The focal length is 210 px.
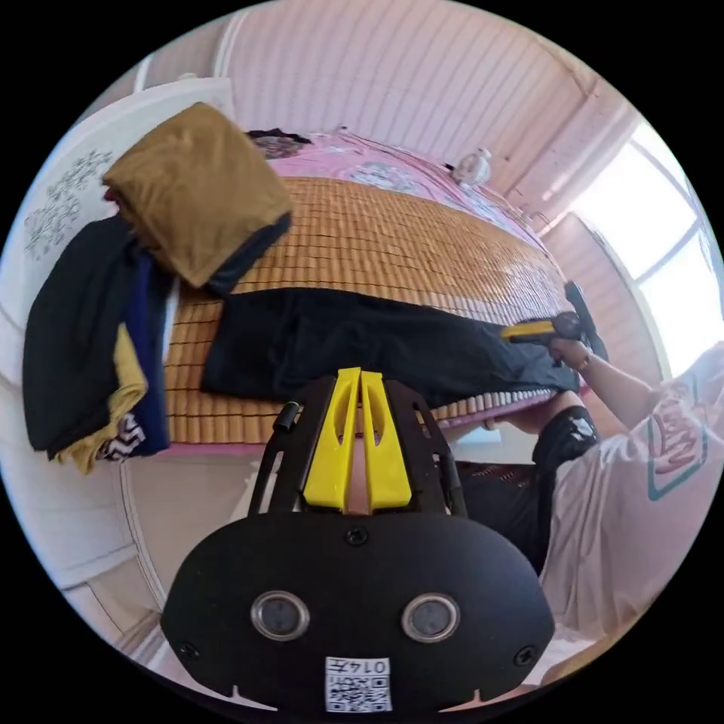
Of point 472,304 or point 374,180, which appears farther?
point 374,180

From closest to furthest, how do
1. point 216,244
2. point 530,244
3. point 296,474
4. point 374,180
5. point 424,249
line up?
1. point 296,474
2. point 216,244
3. point 424,249
4. point 374,180
5. point 530,244

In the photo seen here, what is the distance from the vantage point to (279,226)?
35.5 centimetres

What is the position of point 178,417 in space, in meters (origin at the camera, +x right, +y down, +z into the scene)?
(-0.301, 0.078, 0.260)

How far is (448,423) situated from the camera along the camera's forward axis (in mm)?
396

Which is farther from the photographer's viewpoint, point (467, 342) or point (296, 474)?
point (467, 342)

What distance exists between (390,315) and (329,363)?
0.159 m

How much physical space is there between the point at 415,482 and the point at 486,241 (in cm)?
103.1

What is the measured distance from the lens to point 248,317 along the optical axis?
0.323 metres

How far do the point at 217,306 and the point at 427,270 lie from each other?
1.682ft

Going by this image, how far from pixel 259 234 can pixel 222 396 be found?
0.983 feet

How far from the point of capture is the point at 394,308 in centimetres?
41.3

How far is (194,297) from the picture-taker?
0.332m

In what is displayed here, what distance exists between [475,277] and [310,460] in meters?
0.715

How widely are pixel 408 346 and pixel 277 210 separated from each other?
0.358 m

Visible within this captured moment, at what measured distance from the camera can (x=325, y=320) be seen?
0.363 metres

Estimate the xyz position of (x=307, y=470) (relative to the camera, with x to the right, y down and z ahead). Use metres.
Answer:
(-0.020, 0.035, 0.067)

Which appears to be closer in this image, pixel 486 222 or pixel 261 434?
pixel 261 434

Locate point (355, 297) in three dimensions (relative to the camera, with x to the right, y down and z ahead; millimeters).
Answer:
(-15, -138, 395)

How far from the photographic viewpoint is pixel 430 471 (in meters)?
0.067

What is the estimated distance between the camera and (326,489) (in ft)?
0.203

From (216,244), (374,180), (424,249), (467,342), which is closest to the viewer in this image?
(216,244)

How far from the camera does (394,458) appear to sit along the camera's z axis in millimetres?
73
